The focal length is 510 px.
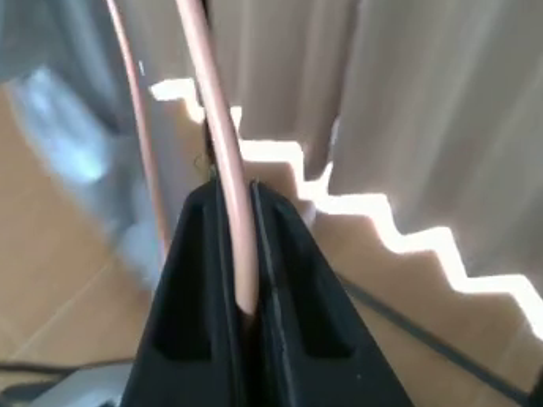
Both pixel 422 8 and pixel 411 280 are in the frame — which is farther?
pixel 411 280

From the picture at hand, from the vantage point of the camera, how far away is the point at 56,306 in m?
1.114

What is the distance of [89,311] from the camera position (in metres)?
1.108

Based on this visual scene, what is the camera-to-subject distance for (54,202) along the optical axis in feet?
4.051

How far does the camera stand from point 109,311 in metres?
1.108

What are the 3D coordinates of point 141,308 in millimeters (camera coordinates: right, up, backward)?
(-294, -237, -1115)

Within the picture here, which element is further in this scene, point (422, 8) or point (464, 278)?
point (464, 278)

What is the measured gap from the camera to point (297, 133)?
3.654 feet

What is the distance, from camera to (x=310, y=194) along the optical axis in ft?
3.928

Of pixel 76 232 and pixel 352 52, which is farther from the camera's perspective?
pixel 76 232

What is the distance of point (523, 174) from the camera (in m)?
0.881

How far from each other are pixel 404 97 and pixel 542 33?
22.8 cm

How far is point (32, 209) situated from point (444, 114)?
0.965 meters

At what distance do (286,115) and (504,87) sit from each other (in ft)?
1.397

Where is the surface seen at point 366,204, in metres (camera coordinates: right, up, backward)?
(0.206, -0.003, -1.171)

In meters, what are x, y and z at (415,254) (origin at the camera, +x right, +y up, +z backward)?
(0.299, -0.110, -1.124)

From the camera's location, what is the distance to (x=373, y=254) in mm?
1122

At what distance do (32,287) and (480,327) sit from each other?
3.200 ft

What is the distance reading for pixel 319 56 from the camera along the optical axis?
899 mm

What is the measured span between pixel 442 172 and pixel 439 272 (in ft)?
0.806

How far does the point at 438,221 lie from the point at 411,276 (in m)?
0.126
